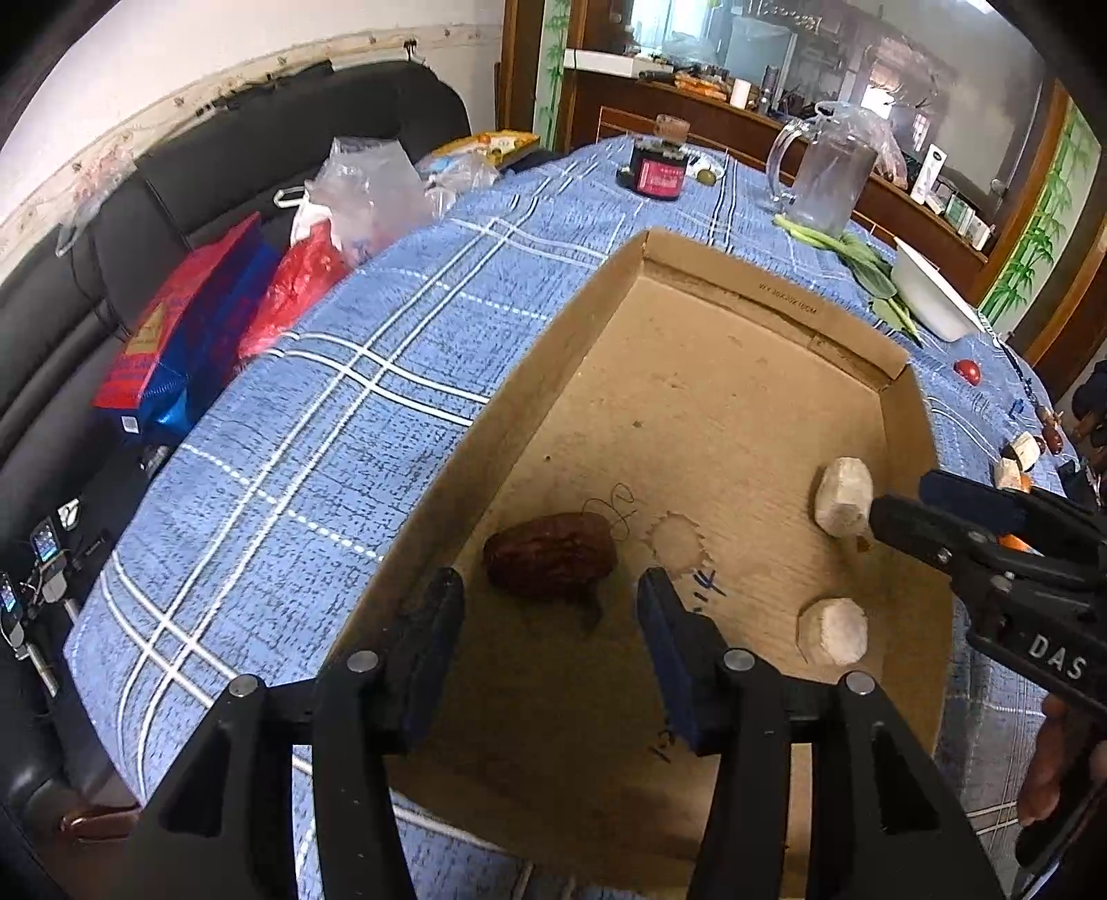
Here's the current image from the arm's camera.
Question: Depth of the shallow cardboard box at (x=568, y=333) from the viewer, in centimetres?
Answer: 18.7 cm

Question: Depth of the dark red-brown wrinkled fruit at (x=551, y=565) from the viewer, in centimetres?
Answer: 13.6 cm

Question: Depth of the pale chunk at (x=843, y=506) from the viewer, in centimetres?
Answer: 15.4 cm

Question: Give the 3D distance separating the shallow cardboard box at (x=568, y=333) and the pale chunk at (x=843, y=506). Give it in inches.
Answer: 5.8 in

